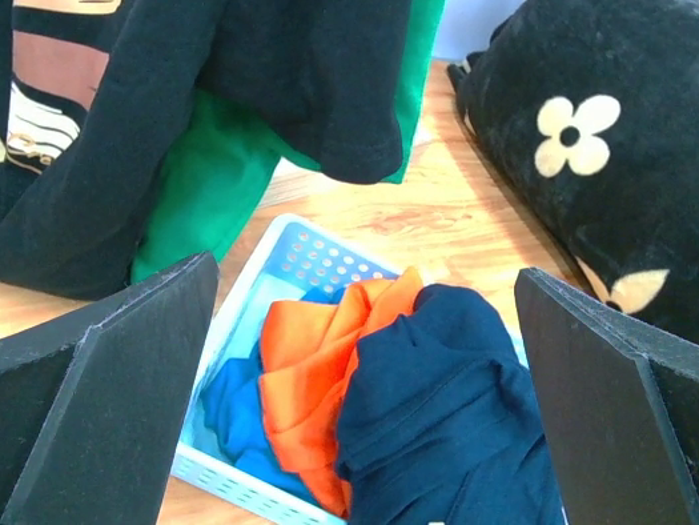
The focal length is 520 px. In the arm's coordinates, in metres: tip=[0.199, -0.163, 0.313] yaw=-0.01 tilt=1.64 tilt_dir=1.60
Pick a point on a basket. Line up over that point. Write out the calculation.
Basket: pixel (250, 275)
Spot straight below the gripper: (178, 520)
Offset right in the picture ≈ -0.001 m
Offset up in the picture ≈ 0.146 m
Picture right, in the arm's axes = (cos(yaw), sin(yaw)) = (cos(-0.01), sin(-0.01)) = (1.000, -0.010)
Picture up, in the arm's axes = (-sin(yaw), cos(yaw)) = (0.010, 1.000)
Move = offset right · picture right + offset up · picture up = -0.001 · (1.000, -0.010) + 0.146 · (0.010, 1.000) = (0.000, 0.146) m
Target = tip + move = (0.199, -0.163) + (0.000, 0.146) = (0.199, -0.017) m
Length of the move = √(0.000² + 0.146²) = 0.146 m
Already lined up (within 0.02 m)? 0.146 ≥ 0.02, so no
